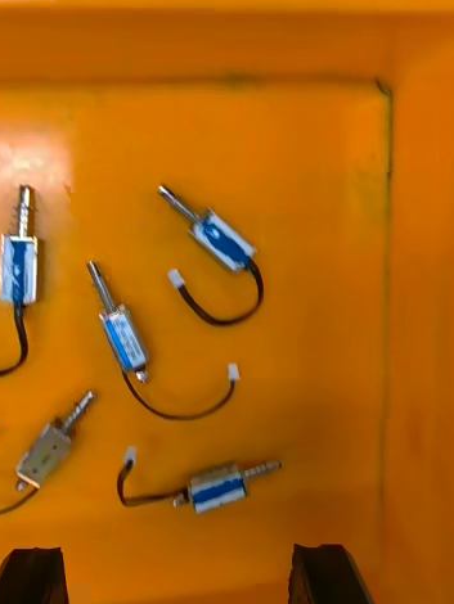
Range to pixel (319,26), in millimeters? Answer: 197 millimeters
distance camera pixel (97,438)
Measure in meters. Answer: 0.249 meters
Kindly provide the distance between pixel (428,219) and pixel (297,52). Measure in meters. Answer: 0.094 meters
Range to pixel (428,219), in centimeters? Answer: 24.1 centimeters
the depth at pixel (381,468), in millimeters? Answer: 286 millimeters
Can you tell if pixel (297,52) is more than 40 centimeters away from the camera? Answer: No
